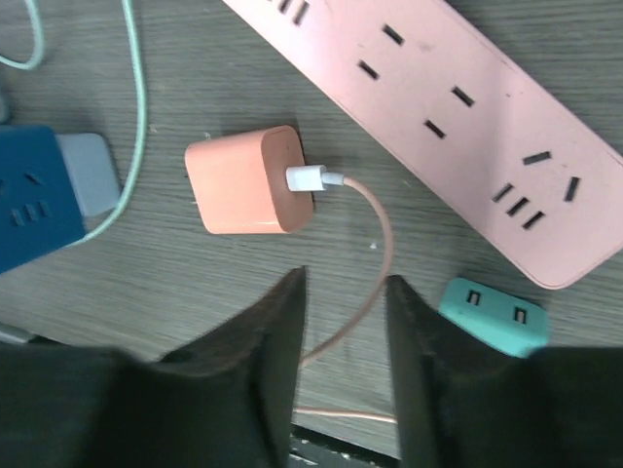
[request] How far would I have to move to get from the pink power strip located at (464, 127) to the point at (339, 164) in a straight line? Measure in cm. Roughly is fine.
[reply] 7 cm
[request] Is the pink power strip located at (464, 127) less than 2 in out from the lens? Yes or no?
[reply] no
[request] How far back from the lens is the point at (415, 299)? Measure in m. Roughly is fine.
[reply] 0.11 m
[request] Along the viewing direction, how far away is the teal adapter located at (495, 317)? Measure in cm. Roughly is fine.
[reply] 15 cm
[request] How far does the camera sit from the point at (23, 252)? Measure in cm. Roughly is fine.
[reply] 21 cm
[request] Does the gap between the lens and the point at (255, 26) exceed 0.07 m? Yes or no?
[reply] yes
